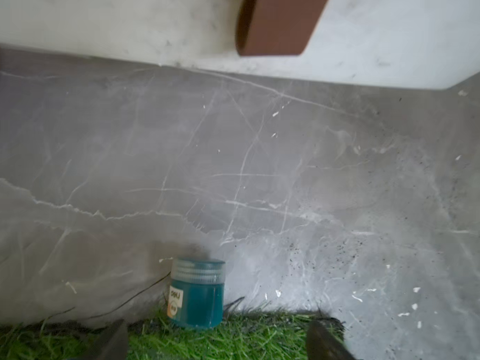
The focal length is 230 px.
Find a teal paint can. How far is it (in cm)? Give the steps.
Position in the image: (196, 294)
Endpoints: (168, 291), (223, 295)
Apparent size = sqrt((223 - 168)^2 + (295 - 291)^2) = 55 px
Real size ≈ 3.2 cm
Distance = focal length * real size / apparent size = 230 * 3.2 / 55 = 13.4 cm
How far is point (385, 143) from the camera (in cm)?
21.0
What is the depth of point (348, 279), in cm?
18.3
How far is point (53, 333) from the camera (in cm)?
13.5
